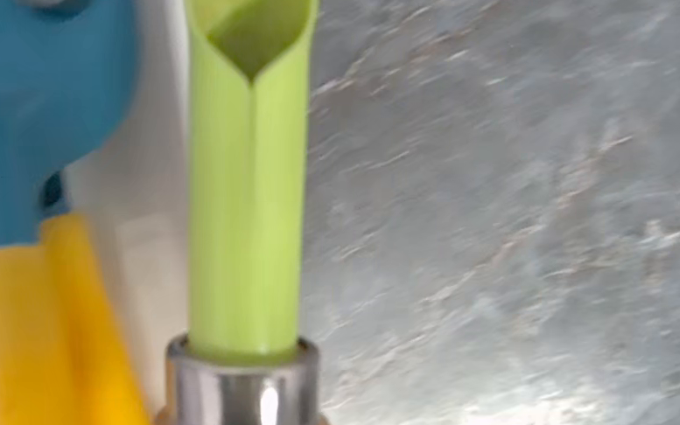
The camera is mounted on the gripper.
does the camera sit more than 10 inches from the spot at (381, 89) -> No
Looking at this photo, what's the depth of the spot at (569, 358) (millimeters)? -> 203 millimeters
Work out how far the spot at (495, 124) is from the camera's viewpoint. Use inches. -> 8 inches
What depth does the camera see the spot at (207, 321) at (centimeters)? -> 6 centimeters
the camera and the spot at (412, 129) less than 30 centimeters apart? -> Yes
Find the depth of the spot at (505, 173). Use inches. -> 8 inches
